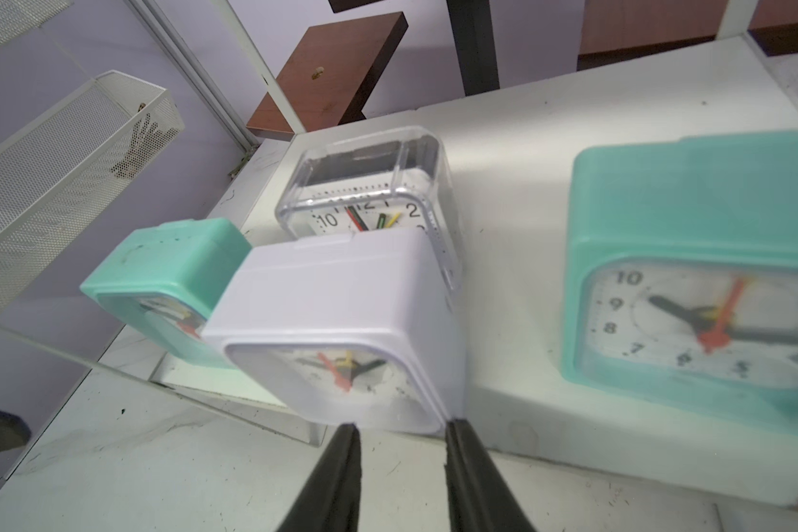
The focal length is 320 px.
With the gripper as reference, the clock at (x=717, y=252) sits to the right.
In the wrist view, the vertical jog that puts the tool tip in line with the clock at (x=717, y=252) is 2.5 in up.
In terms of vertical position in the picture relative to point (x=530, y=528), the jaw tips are further up.
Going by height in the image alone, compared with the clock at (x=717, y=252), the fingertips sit lower.
